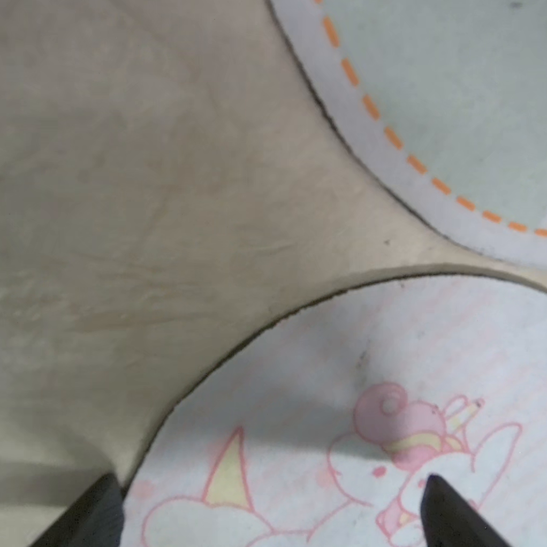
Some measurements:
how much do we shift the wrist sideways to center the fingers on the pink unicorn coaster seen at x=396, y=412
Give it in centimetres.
2.6 centimetres to the right or so.
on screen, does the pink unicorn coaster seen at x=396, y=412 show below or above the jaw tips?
The pink unicorn coaster seen at x=396, y=412 appears above the jaw tips in the photo.
